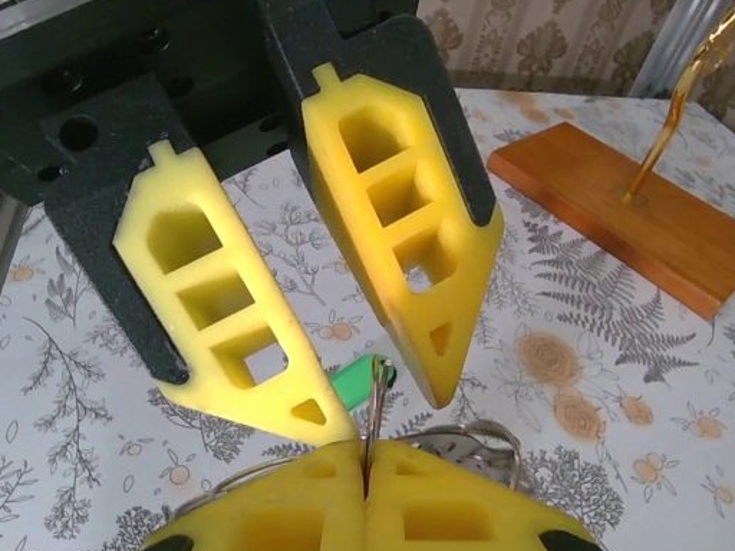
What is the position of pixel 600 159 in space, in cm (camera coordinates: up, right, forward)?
(10.5, 21.1, 50.7)

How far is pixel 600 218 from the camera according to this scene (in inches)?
17.36

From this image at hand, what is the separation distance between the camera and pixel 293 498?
0.238 ft

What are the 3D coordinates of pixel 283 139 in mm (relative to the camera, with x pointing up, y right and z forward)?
(36, -22, 147)

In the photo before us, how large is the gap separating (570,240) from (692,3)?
44.5 centimetres

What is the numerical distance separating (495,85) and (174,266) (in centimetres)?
68.6

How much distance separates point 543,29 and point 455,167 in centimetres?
65.9

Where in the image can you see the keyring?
[376, 415]

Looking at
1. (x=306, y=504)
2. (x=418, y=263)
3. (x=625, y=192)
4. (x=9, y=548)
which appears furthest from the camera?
(x=625, y=192)

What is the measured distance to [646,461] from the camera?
312 millimetres

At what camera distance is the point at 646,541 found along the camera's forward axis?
0.279 meters

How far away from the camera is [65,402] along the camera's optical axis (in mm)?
278

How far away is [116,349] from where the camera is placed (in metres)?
0.305

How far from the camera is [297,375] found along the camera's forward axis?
97 millimetres

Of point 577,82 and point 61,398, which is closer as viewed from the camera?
point 61,398

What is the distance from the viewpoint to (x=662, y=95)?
2.437 ft

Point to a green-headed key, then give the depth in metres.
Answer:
[355,382], 0.308 metres
